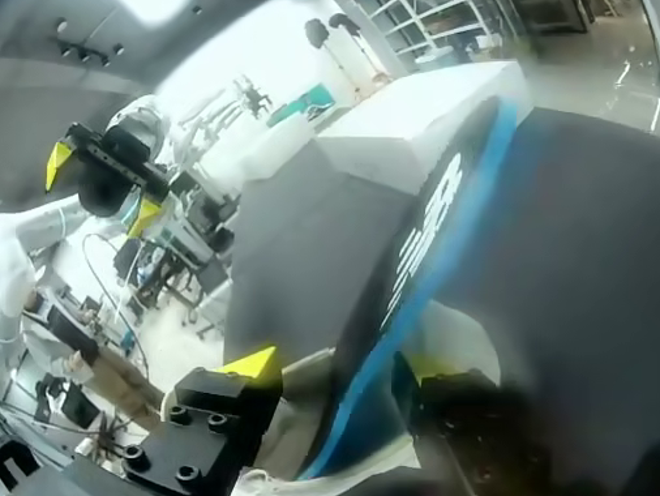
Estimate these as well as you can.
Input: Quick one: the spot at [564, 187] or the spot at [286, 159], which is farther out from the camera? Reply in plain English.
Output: When the spot at [286, 159] and the spot at [564, 187] are compared by camera distance, the farther is the spot at [286, 159].
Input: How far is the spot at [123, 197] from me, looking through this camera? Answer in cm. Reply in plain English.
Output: From where the picture was taken, the spot at [123, 197] is about 25.5 cm away.
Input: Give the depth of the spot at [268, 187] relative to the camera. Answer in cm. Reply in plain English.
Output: The spot at [268, 187] has a depth from the camera of 101.4 cm.
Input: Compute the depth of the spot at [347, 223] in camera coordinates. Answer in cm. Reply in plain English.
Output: The z-distance from the camera to the spot at [347, 223] is 45.3 cm.
